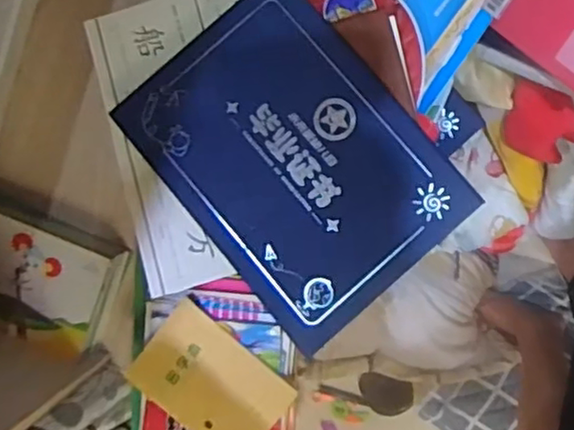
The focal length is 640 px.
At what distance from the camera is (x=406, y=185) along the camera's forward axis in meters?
0.619

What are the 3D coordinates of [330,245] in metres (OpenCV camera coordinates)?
(0.046, 0.029, 0.647)

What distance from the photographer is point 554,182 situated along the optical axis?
995 mm

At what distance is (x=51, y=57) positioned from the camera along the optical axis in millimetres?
890

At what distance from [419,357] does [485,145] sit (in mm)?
435

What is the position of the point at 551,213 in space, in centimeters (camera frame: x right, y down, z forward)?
(45.7, 0.0, 105.0)

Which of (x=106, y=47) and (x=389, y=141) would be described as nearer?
(x=389, y=141)

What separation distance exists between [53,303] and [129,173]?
28.4 cm

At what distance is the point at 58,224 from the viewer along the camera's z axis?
0.913 m

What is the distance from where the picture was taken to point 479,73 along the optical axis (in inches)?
30.95

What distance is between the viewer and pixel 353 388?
182.6 cm

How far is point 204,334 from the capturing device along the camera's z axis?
2.752 ft

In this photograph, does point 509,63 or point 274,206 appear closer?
point 274,206

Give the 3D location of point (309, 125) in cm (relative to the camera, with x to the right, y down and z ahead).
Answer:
(2.4, -9.1, 64.3)

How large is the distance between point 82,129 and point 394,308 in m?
0.613

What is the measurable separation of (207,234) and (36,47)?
383mm

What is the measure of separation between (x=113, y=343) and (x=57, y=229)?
0.173m

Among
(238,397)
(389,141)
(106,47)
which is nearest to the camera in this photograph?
(389,141)

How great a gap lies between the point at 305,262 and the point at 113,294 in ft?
1.204

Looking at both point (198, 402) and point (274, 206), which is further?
point (198, 402)

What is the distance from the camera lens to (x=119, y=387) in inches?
37.30

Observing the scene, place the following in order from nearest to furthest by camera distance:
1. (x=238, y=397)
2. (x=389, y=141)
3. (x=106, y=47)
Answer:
(x=389, y=141), (x=106, y=47), (x=238, y=397)

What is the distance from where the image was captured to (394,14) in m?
0.630
